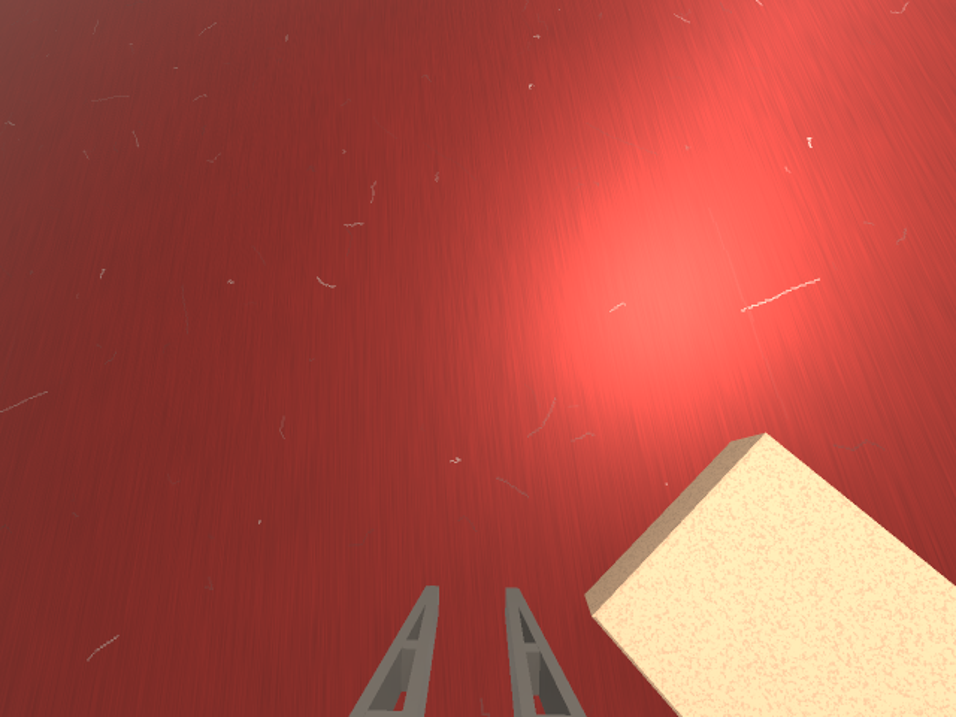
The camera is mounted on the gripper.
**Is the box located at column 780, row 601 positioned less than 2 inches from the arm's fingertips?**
Nope.

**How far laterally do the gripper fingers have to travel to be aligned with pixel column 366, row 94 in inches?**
left by 2.4

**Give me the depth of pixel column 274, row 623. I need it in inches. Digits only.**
6.1

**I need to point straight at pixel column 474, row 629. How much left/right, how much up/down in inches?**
right by 0.0 and down by 0.6

